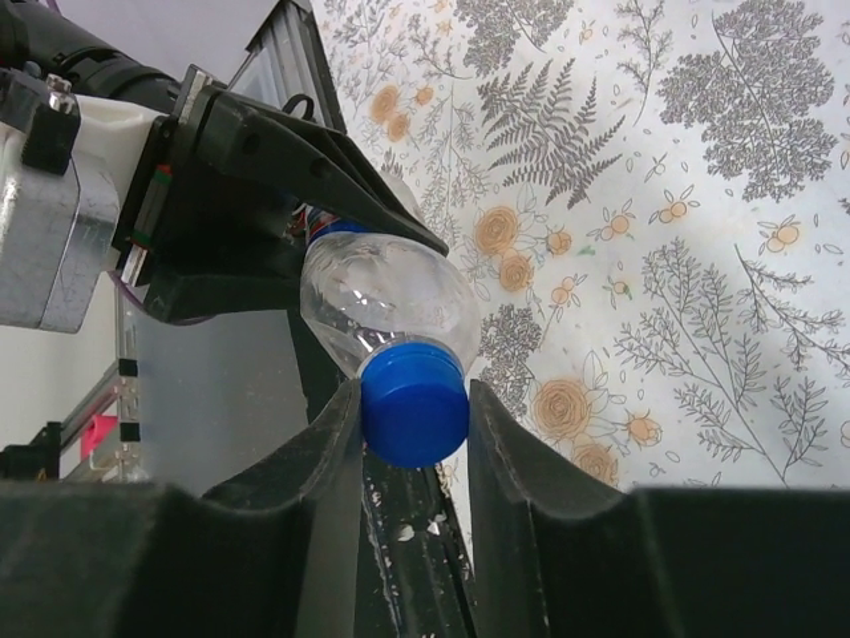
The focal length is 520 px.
**Is the 2 centimetres opening of the gripper wide enough for the bottle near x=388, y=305?
(a) No
(b) Yes**
(a) No

**What is the camera-frame offset (left/right, up/down, forward/back) of the bottle near x=388, y=305 relative to the blue cap near x=415, y=392?
(a) left by 0.9 centimetres, then up by 2.4 centimetres, then forward by 3.0 centimetres
(b) left by 0.9 centimetres, then down by 2.4 centimetres, then forward by 3.0 centimetres**
(a) left by 0.9 centimetres, then up by 2.4 centimetres, then forward by 3.0 centimetres

